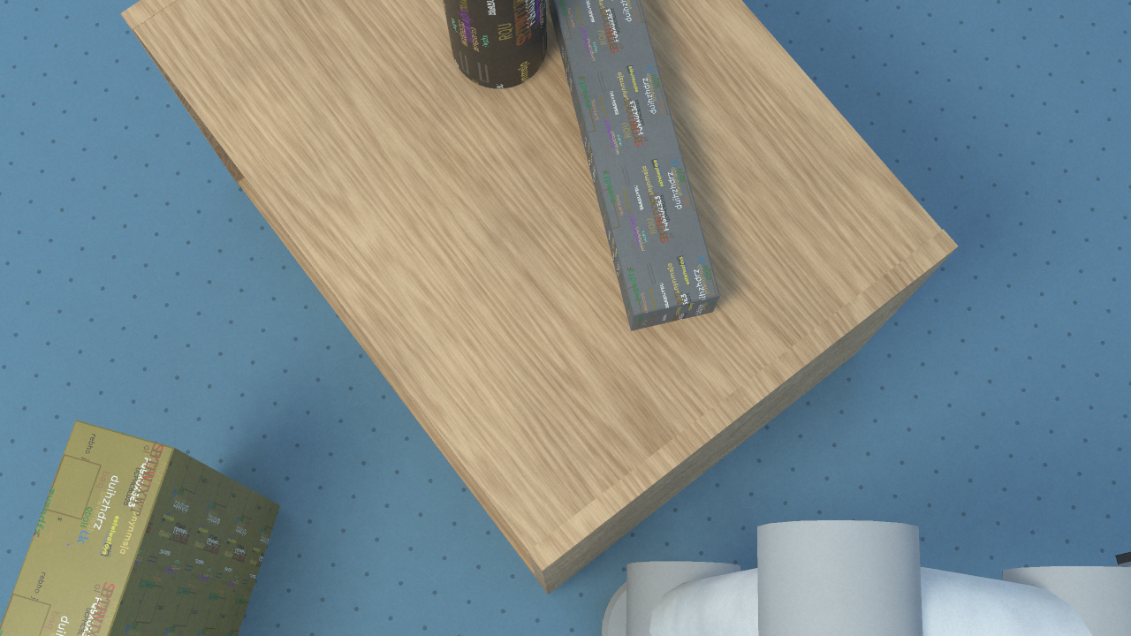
what is distance of the surface at (216, 56) to the camera
[A] 53.8 inches
[B] 30.8 inches
=> B
Depth to the surface at (880, 478), please.
[A] 39.3 inches
[B] 64.0 inches
[C] 24.1 inches
[D] 104.4 inches
=> A
What depth does the camera see the surface at (726, 611) at?
[A] 24.9 inches
[B] 16.4 inches
=> A
Length of the straight line joining the surface at (726, 611) and the surface at (880, 478)?
[A] 15.5 inches
[B] 67.1 inches
[C] 32.3 inches
=> A
Which one is farther, camera-wise: the surface at (565, 396) or the surface at (226, 609)?
[A] the surface at (565, 396)
[B] the surface at (226, 609)
=> B
How far does the surface at (334, 305) lie from the point of view of this shot?
[A] 167.9 inches
[B] 81.9 inches
[C] 39.9 inches
=> C
What is the true 3D distance from the surface at (565, 396) to the surface at (334, 305)?
[A] 38.4 inches
[B] 22.3 inches
[C] 66.2 inches
[D] 12.9 inches
=> D
camera to the surface at (236, 174) distance pls
[A] 63.3 inches
[B] 16.4 inches
[C] 25.7 inches
[D] 40.3 inches
=> D
